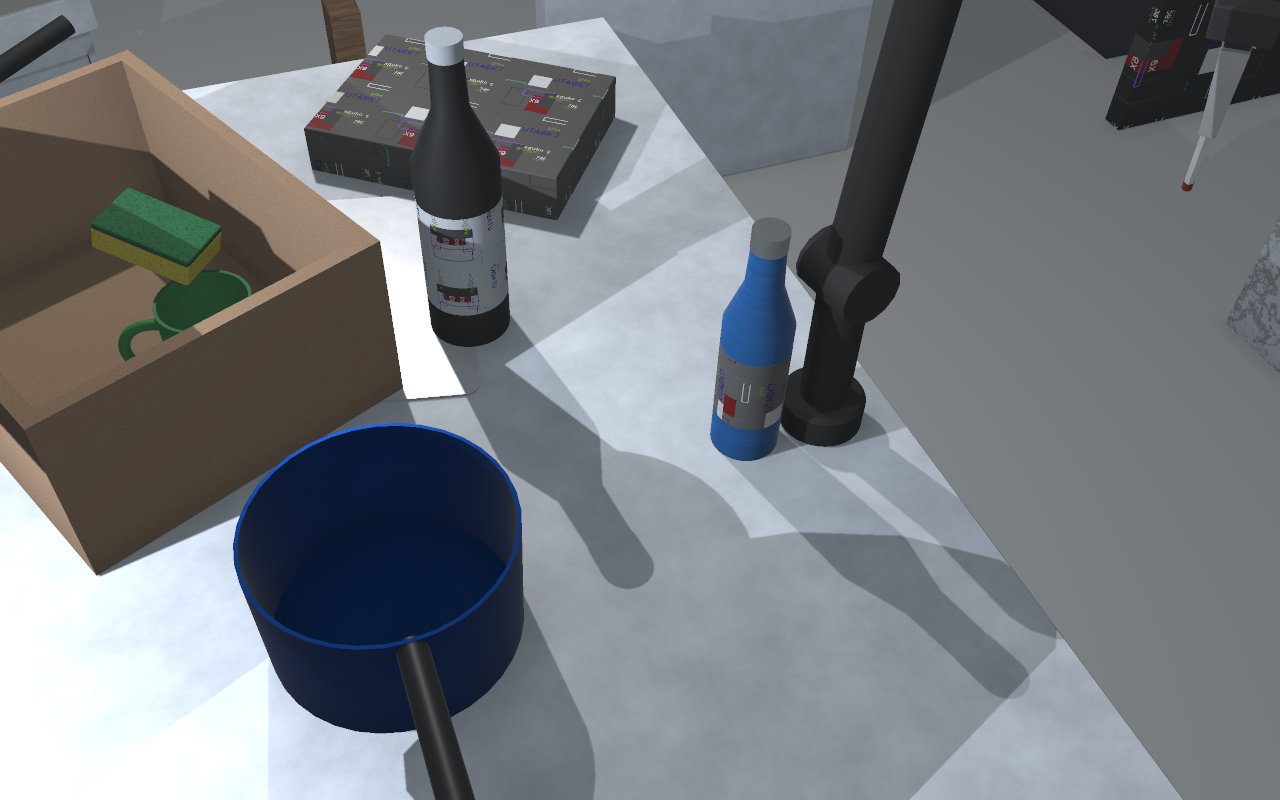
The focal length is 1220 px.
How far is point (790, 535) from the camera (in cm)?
100.8
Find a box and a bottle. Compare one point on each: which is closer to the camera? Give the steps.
Box: at (506, 97), depth: about 135.1 cm
Bottle: at (755, 350), depth: about 96.7 cm
Depths: 96.7 < 135.1
Closer: bottle
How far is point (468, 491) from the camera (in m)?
0.95
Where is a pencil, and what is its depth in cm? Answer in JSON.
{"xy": [1195, 163], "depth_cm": 117.8}
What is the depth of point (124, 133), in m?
1.21
